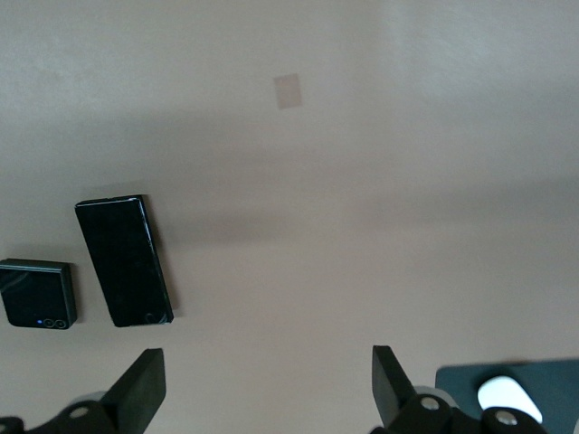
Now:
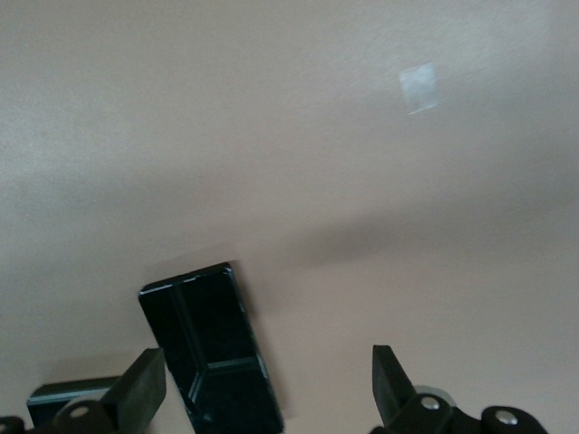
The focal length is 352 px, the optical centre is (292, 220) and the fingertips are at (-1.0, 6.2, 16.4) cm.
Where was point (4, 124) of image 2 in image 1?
out of view
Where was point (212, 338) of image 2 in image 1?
[122, 246]
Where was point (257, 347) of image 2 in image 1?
[155, 258]
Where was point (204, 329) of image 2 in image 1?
[119, 239]
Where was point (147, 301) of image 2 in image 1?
[80, 212]
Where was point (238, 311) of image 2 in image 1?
[143, 230]
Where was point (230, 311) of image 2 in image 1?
[137, 229]
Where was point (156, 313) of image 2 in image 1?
[86, 221]
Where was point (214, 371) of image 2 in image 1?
[124, 269]
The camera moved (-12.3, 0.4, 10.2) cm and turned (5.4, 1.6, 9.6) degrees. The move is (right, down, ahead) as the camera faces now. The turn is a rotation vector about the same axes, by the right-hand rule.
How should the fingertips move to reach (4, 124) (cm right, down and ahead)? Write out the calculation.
In image 1: out of view, so can't triangulate
Depth by eye: about 22.4 cm
Right of the camera: about -18.6 cm
Down from the camera: about -6.2 cm
Offset = (right, down, depth) - fingertips = (-18.6, -6.2, 22.4) - (-1.0, 6.2, 16.4) = (-17.6, -12.4, 6.0) cm
If I closed now, would that point be between the fingertips? no
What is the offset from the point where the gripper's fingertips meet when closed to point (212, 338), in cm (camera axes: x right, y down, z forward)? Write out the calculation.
In image 1: (122, 246)
Lens distortion: small
Without the rotation = (122, 246) rotated by (-5.4, -1.6, -9.6) degrees = (117, 310)
Parallax in x = 117 - 212 = -95 px
Pixels from centre = 117 - 292 = -175 px
Depth = (focal length * move right - pixels from centre * move ahead) / parallax = (352 * (-12.3) - (-175) * 10.2) / (-95) = (-4329.6 - (-1785)) / (-95) = -2544.6 / (-95) = 26.8 cm
Right of the camera = (x - centre x) * depth / focal length = (212 - 292) * 26.8 / 352 = -6.1 cm
Down from the camera = (y - centre y) * depth / focal length = (338 - 220) * 26.8 / 352 = 9.0 cm
Offset = (right, down, depth) - fingertips = (-6.1, 9.0, 26.8) - (-1.0, 6.2, 16.4) = (-5.1, 2.8, 10.4) cm
If I closed now, would that point be between the fingertips? no
